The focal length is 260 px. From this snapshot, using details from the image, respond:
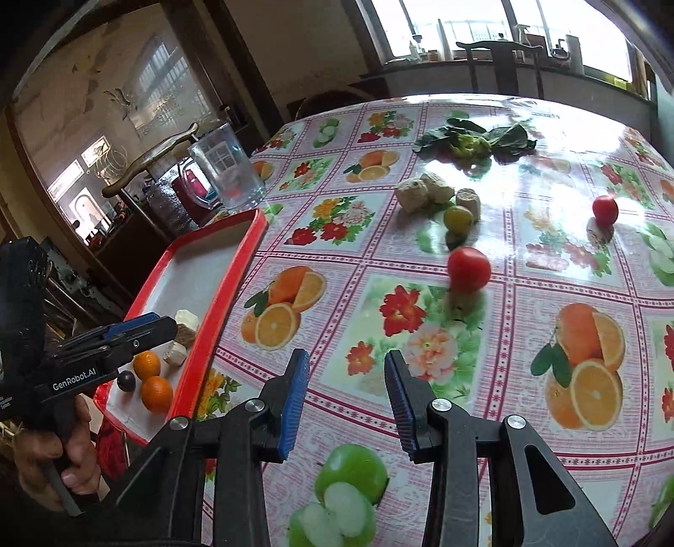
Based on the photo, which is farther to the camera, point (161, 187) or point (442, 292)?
point (161, 187)

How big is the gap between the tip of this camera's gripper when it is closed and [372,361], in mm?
42

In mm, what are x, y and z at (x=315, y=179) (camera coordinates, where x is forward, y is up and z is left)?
(383, 173, 44)

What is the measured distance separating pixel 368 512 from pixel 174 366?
0.23 meters

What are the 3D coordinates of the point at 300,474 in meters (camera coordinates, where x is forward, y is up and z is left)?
(0.129, -0.114, 0.027)

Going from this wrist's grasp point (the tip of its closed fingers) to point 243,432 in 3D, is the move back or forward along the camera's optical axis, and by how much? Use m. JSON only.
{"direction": "back", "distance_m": 0.066}

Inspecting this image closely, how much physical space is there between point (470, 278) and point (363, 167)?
0.27m

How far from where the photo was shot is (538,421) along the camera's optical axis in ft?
0.33

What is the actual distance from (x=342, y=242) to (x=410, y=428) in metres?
0.21

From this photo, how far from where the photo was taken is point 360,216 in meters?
0.28

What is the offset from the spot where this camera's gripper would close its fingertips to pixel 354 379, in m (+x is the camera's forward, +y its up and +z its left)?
(0.032, -0.022, -0.006)

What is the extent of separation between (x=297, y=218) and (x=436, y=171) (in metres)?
0.19

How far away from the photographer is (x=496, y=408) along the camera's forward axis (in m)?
0.12

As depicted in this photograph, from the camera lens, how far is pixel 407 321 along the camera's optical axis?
0.18 metres

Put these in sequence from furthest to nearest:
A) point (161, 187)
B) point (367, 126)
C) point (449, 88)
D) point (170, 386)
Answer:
point (449, 88) > point (161, 187) > point (367, 126) > point (170, 386)

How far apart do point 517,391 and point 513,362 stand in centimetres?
1.9

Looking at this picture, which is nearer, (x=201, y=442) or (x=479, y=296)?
(x=201, y=442)

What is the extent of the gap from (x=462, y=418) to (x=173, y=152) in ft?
3.42

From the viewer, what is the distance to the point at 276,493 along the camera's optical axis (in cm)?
12.3

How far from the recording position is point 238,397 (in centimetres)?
17.7

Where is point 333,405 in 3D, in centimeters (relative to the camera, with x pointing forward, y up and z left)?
(15.4, -7.4, 0.6)

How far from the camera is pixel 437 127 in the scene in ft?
1.12

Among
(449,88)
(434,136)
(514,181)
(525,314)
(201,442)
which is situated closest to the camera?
(201,442)

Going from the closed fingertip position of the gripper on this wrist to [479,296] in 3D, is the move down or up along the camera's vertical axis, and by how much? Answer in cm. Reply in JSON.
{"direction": "up", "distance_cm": 3.1}

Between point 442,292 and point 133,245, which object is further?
point 133,245

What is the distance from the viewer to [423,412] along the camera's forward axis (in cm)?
7.6

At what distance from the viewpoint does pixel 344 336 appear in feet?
0.61
